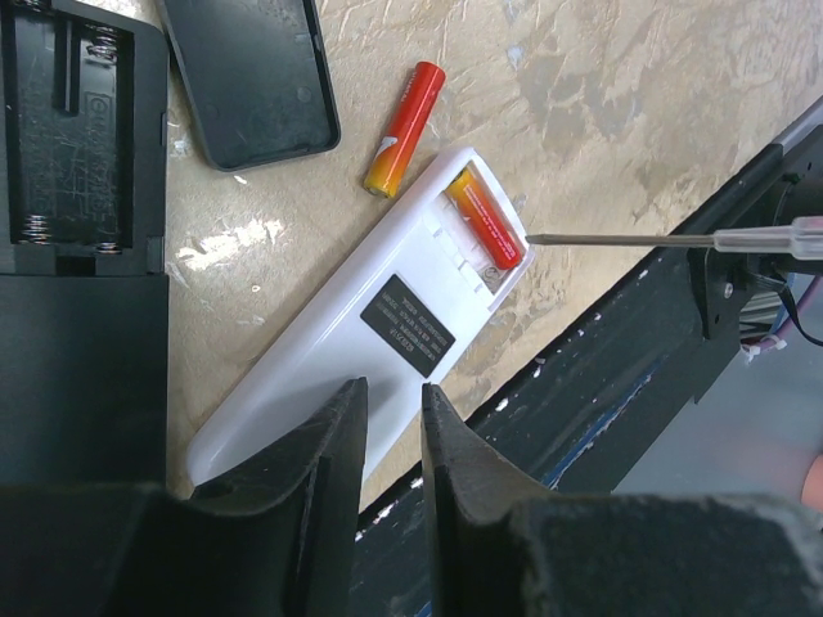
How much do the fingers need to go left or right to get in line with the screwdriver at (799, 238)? Probably 0.093 metres to the right.
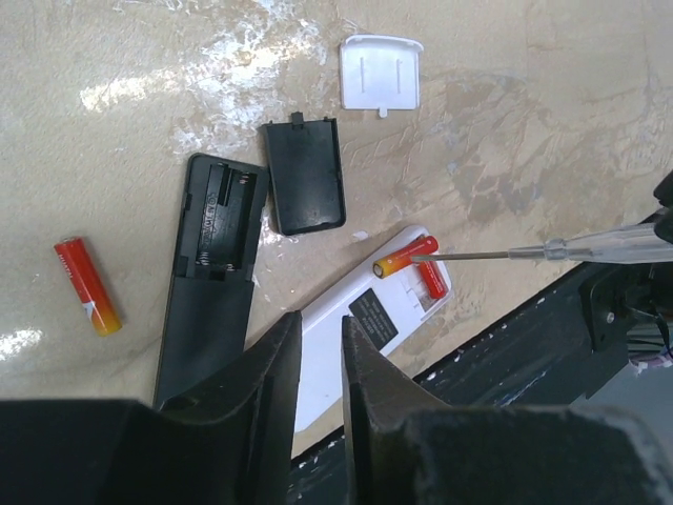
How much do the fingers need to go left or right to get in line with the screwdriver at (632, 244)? Probably 0.106 metres to the right.
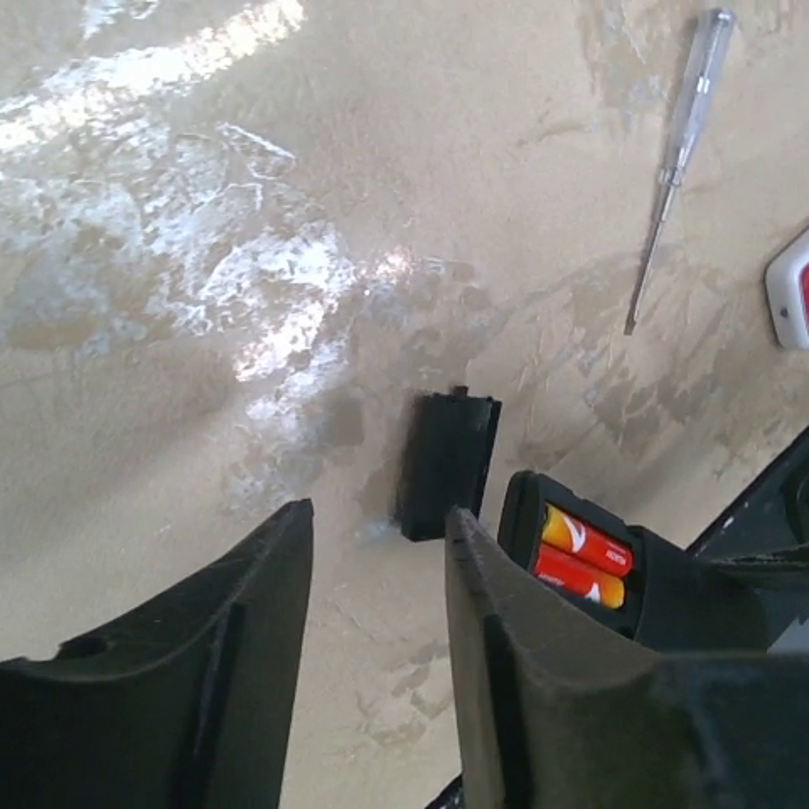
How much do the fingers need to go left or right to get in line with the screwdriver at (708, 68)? Probably 0.138 metres to the right.
